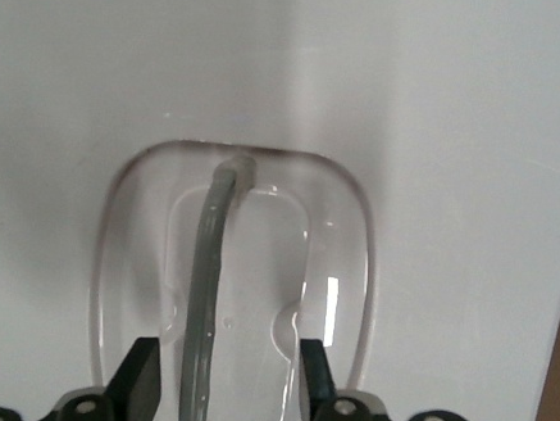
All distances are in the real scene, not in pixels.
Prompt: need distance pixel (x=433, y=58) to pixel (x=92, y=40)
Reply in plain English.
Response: Looks like 10.6 centimetres.

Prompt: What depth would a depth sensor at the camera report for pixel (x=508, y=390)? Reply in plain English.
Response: The camera is 18.7 centimetres from pixel (x=508, y=390).

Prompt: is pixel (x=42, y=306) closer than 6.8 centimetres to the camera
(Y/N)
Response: N

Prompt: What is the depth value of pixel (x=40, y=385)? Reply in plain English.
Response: The camera is 17.6 centimetres from pixel (x=40, y=385).

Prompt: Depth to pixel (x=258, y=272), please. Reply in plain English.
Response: Pixel (x=258, y=272) sits about 16.7 centimetres away.

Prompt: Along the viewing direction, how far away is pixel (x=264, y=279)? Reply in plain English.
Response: Pixel (x=264, y=279) sits about 16.8 centimetres away.

